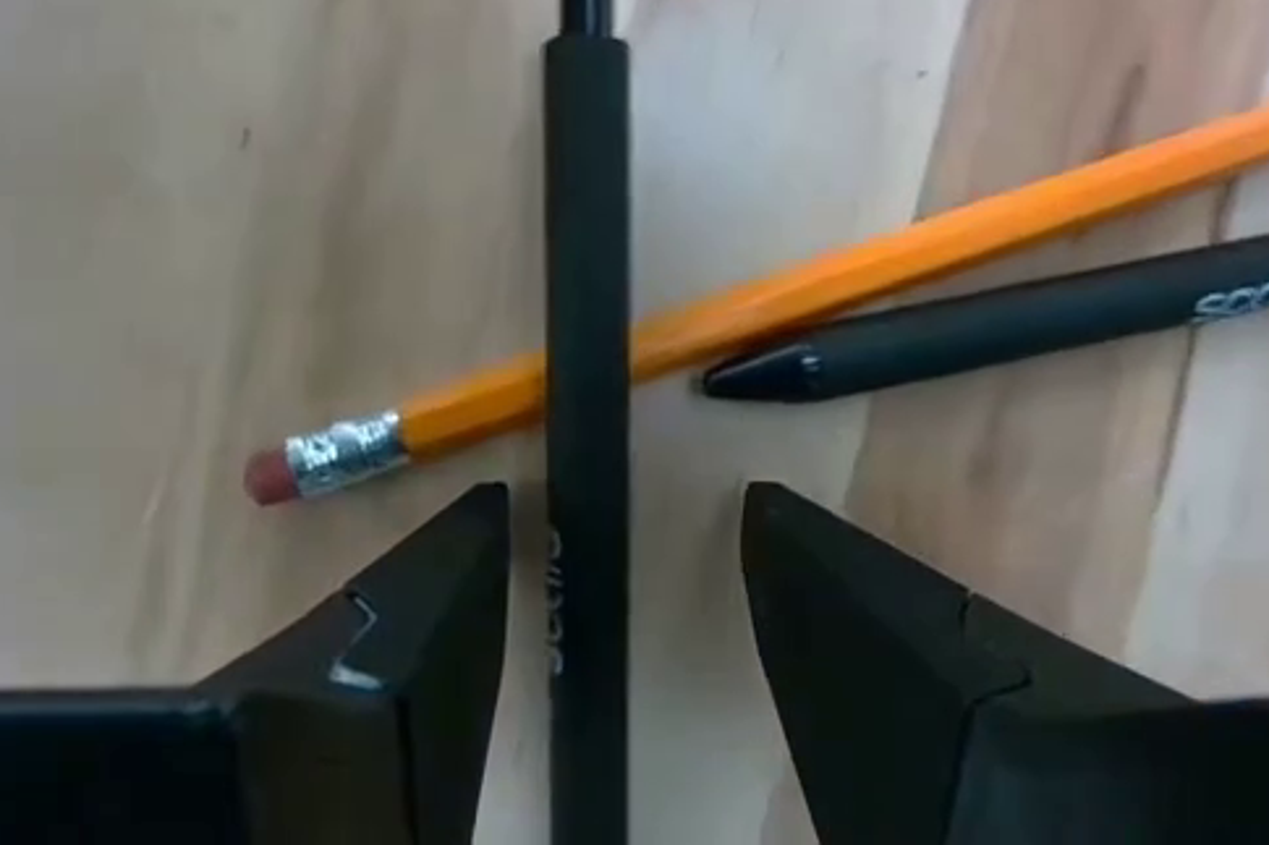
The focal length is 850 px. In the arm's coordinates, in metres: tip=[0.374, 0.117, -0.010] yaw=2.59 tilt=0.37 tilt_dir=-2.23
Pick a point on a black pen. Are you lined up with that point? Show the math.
Black pen: at (587, 375)
Spot straight below the gripper: (644, 529)
Offset right in the image ~ -0.008 m
Offset up in the image ~ 0.020 m
Image right, in the arm's axes = (cos(yaw), sin(yaw)) = (cos(2.59), sin(2.59)) = (-0.852, 0.524)
Image up, in the arm's axes = (-sin(yaw), cos(yaw)) = (-0.524, -0.852)
Move = offset right * image right + offset up * image up = -0.008 * (-0.852, 0.524) + 0.020 * (-0.524, -0.852) = (-0.004, -0.021) m
New position = tip + move = (0.374, 0.117) + (-0.004, -0.021) = (0.370, 0.096) m
Length of the move = sqrt((-0.004)**2 + (-0.021)**2) = 0.021 m
Lined up (within 0.02 m)? 0.021 >= 0.02, so no
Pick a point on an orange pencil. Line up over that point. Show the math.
Orange pencil: at (822, 296)
Spot straight below the gripper: (644, 529)
Offset right in the image ~ 0.023 m
Offset up in the image ~ 0.029 m
Image right, in the arm's axes = (cos(yaw), sin(yaw)) = (cos(2.59), sin(2.59)) = (-0.852, 0.524)
Image up, in the arm's axes = (-sin(yaw), cos(yaw)) = (-0.524, -0.852)
Move = offset right * image right + offset up * image up = 0.023 * (-0.852, 0.524) + 0.029 * (-0.524, -0.852) = (-0.035, -0.013) m
New position = tip + move = (0.374, 0.117) + (-0.035, -0.013) = (0.339, 0.104) m
Length of the move = sqrt((-0.035)**2 + (-0.013)**2) = 0.037 m
Already lined up (within 0.02 m)? 0.037 >= 0.02, so no
